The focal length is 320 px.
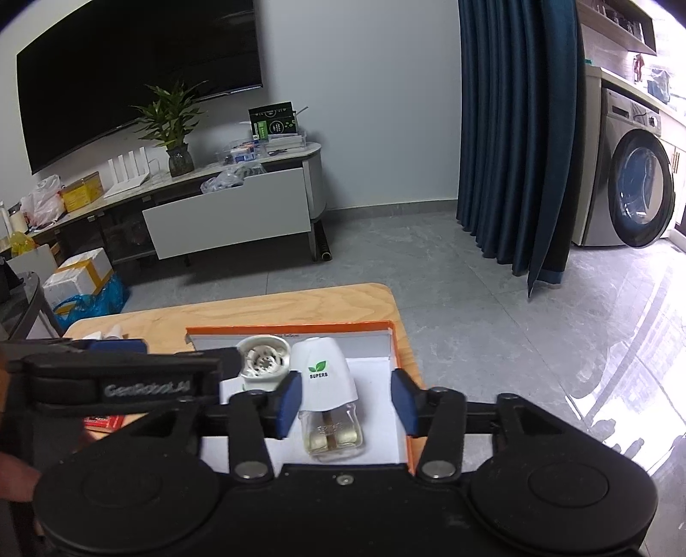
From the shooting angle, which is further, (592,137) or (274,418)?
(592,137)

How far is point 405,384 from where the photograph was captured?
0.112m

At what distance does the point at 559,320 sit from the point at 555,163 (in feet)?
1.647

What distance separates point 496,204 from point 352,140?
27.64 inches

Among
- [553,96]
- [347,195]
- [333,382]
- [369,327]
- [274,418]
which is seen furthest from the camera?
[347,195]

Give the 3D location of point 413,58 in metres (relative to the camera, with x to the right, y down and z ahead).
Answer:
(0.300, -1.068, 1.089)

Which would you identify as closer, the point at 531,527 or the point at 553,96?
the point at 531,527

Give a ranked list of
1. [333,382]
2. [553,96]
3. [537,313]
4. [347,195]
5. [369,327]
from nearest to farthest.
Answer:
1. [333,382]
2. [369,327]
3. [553,96]
4. [537,313]
5. [347,195]

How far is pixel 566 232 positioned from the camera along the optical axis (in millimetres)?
840

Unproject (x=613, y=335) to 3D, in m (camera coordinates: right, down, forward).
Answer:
(0.905, 0.119, 0.794)

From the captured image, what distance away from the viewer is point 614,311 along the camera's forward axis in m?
0.881

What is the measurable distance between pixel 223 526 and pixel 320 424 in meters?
0.213

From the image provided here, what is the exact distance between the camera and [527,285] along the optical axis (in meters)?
1.047

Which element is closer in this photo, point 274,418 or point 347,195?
point 274,418

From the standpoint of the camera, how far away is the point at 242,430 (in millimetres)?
72

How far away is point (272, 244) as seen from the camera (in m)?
1.443

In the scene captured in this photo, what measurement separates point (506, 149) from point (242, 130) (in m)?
1.103

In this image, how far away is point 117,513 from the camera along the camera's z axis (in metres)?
0.035

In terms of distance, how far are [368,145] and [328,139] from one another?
0.604 feet

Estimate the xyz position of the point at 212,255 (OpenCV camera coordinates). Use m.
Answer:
(-0.630, -0.215, 1.408)

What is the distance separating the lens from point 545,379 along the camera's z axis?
0.716 metres

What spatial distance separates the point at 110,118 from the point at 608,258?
2466 millimetres

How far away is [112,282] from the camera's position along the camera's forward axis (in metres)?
1.076
